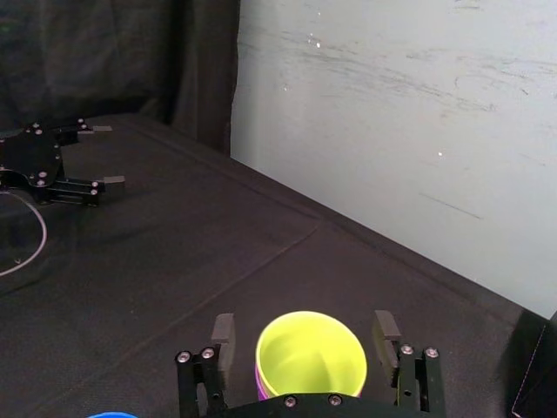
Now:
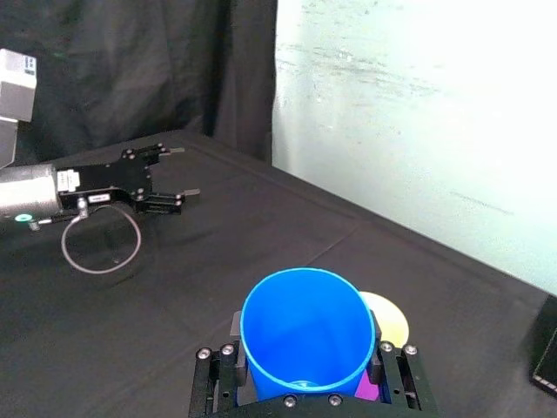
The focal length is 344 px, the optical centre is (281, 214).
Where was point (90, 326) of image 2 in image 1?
out of view
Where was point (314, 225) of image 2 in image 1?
[269, 225]
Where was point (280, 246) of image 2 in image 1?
[227, 247]
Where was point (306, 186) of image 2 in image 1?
[264, 181]
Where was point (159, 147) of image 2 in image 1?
[80, 123]
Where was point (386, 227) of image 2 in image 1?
[350, 229]
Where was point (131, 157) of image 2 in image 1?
[38, 132]
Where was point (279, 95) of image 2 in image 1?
[243, 82]
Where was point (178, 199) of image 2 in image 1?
[95, 188]
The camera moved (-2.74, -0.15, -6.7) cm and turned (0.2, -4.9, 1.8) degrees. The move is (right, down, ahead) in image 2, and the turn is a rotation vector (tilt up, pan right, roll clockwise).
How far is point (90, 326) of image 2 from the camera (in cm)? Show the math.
Match in image 1: out of view, so can't triangulate
Depth ≈ 36.8 cm
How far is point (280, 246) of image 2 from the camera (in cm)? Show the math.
Match in image 1: (227, 247)
Lens distortion: small
Without the rotation = (227, 247) rotated by (-0.2, 4.9, -1.8) degrees = (258, 249)
Disparity in x = 258 − 280 = -22 px
Pixels from centre = 258 − 281 = -23 px
Depth = (focal length × move right − pixels from centre × move ahead) / disparity = (344 × (-2.74) − (-23) × (-6.7)) / (-22) = (-942.56 − 154.1) / (-22) = -1096.66 / (-22) = 49.8 cm
